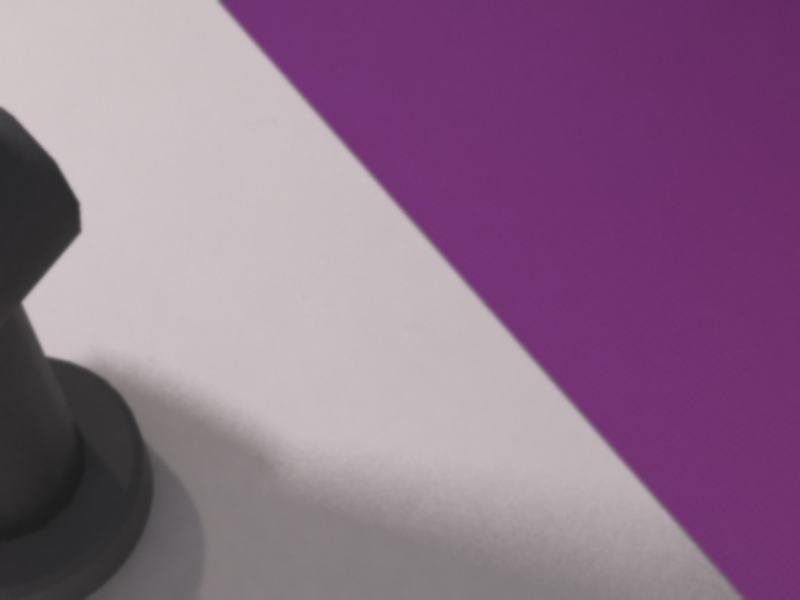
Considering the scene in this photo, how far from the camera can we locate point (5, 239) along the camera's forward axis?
1.401 ft

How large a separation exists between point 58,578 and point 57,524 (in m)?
0.02

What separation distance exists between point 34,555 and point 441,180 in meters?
1.39

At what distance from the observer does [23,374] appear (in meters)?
0.49

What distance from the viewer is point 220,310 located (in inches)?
26.19

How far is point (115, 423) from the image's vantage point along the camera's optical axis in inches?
23.31

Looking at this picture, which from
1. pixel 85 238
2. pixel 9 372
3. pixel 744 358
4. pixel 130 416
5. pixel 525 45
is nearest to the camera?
pixel 9 372

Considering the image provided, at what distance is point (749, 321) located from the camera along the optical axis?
177.5 cm

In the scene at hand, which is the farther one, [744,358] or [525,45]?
[525,45]

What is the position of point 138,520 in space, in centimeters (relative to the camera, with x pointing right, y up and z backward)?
(-11.5, -9.7, -58.6)

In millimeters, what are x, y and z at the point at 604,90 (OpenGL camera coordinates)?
(307, 314, -1995)

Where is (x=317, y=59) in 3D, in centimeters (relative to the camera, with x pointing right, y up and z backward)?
(-12.6, 36.7, -203.0)

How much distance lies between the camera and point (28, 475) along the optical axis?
0.53 m

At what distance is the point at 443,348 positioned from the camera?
65.3cm

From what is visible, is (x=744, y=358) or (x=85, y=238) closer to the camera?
(x=85, y=238)

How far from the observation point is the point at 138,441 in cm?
59.0

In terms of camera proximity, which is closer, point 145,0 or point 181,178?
point 181,178

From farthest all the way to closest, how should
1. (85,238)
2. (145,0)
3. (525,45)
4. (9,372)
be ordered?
1. (525,45)
2. (145,0)
3. (85,238)
4. (9,372)

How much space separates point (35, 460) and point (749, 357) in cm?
135.9

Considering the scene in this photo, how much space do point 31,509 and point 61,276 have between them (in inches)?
6.42

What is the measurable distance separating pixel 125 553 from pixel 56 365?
0.09 meters

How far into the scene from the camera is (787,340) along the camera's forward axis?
1759 millimetres

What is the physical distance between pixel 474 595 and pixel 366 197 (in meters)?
0.23
